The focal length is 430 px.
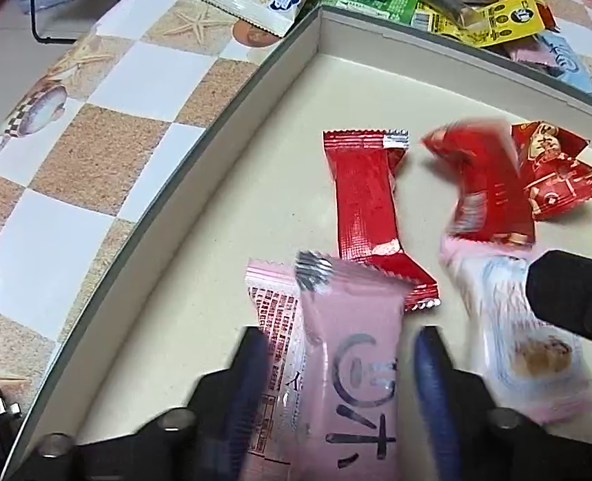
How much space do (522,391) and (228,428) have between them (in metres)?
0.11

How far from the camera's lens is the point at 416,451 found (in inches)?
5.28

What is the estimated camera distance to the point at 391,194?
0.17 metres

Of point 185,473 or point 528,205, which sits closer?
point 185,473

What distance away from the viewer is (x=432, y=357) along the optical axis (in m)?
0.10

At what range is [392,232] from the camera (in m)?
0.15

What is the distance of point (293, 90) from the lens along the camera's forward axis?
0.765 feet

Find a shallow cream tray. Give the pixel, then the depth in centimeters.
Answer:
[280,147], 21.0 centimeters

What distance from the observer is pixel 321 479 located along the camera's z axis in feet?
0.36

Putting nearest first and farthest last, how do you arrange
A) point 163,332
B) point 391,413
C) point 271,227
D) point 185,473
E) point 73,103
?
point 185,473, point 391,413, point 163,332, point 271,227, point 73,103

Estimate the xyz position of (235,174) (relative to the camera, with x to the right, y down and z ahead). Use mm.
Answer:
(-29, -32, 201)

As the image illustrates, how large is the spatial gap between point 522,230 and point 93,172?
0.21 m

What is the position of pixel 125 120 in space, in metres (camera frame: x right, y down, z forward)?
(-0.099, -0.067, 0.222)

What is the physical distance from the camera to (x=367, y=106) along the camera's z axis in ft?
0.74

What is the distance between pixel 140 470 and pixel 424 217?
0.16m

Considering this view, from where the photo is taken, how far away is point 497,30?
264 mm

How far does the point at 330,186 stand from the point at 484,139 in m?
0.08

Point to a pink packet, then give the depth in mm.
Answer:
[350, 410], 118 mm

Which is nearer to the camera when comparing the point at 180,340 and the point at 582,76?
the point at 180,340
